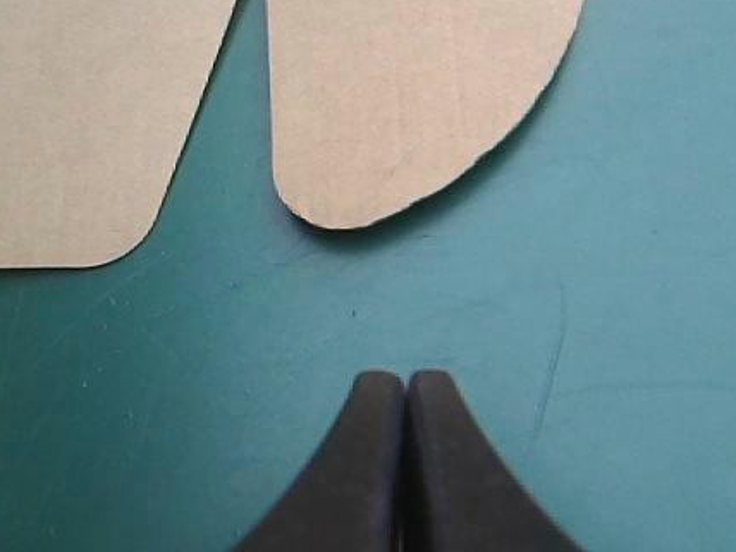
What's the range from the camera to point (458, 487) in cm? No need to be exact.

Maybe 9 cm.

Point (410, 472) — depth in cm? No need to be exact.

Point (410, 472) sits about 10 cm away.

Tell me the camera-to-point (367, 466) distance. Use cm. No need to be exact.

9 cm from the camera.

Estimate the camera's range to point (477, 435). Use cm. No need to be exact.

10 cm from the camera.

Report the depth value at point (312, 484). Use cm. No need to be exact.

Estimated at 9 cm.

